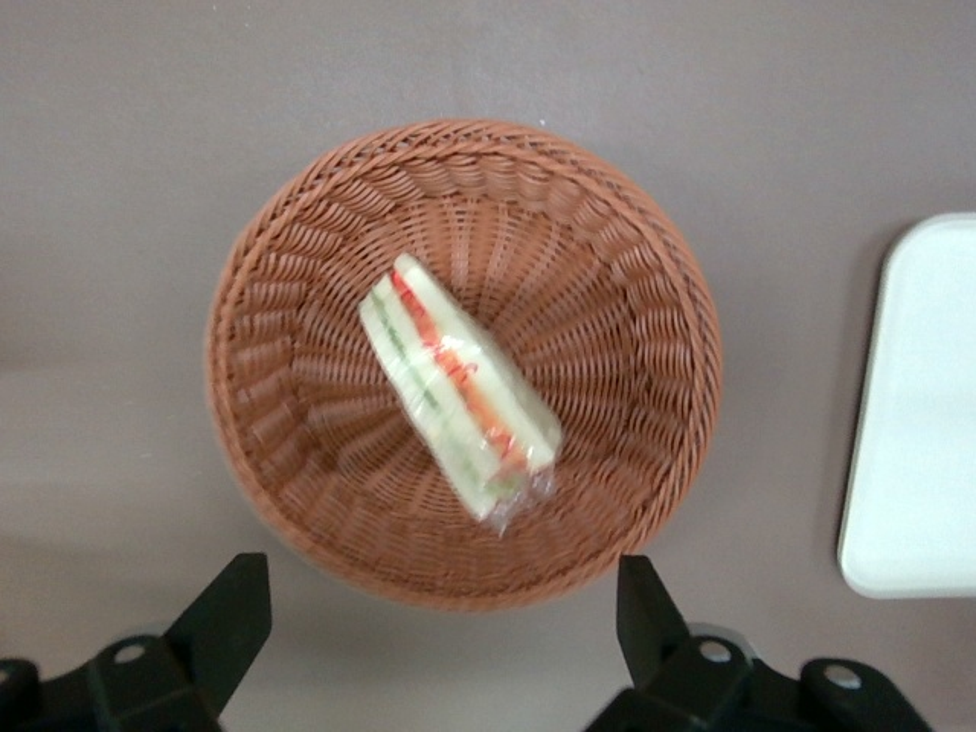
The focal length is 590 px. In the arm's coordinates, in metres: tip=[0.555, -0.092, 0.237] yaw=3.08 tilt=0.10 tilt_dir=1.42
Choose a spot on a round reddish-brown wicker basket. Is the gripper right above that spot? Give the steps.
Round reddish-brown wicker basket: pixel (551, 247)
Spot straight below the gripper: (467, 414)
Offset right in the image ≈ 0.048 m
Offset up in the image ≈ 0.073 m
Image right, in the arm's axes = (cos(yaw), sin(yaw)) = (cos(3.08), sin(3.08)) = (-0.998, 0.062)
Image up, in the arm's axes = (-sin(yaw), cos(yaw)) = (-0.062, -0.998)
Move = offset right × image right + offset up × image up = 0.048 × (-0.998, 0.062) + 0.073 × (-0.062, -0.998) = (-0.052, -0.070) m
Target = tip + move = (0.555, -0.092) + (-0.052, -0.070) = (0.503, -0.162) m
Length of the move = √((-0.052)² + (-0.070)²) = 0.087 m
Lined up (within 0.02 m)? 0.087 ≥ 0.02, so no
